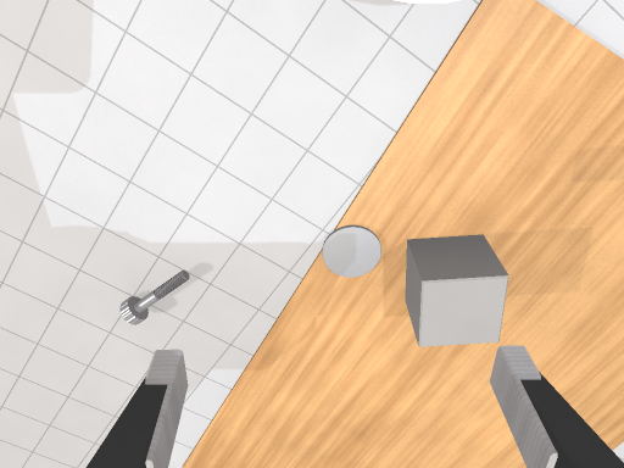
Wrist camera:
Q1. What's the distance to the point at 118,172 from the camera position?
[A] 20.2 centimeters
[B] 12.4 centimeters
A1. A

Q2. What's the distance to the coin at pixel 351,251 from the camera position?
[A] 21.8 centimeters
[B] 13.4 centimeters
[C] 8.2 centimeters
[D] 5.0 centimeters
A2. A

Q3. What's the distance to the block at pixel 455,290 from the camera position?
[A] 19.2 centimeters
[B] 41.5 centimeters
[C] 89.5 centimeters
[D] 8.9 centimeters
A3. A

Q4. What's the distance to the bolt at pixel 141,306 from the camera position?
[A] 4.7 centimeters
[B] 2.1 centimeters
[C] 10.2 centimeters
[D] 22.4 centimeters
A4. D

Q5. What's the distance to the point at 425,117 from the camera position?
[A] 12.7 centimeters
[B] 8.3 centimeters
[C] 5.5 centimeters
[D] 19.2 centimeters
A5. D

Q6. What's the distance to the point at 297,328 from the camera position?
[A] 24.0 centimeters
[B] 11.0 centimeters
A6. A

